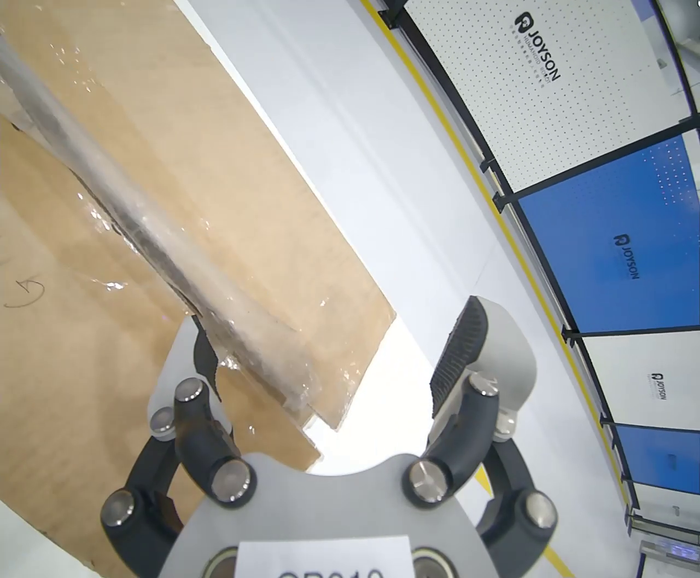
What is the depth value of pixel (519, 273)?
A. 1.83 m
B. 0.52 m
C. 0.97 m
=> A
Distance of pixel (464, 272) from the lens?
A. 0.36 m
B. 0.94 m
C. 0.58 m
D. 1.51 m
=> D
what is distance of pixel (174, 324) to the camera
A. 0.02 m
B. 0.14 m
C. 0.04 m
D. 0.07 m
=> B
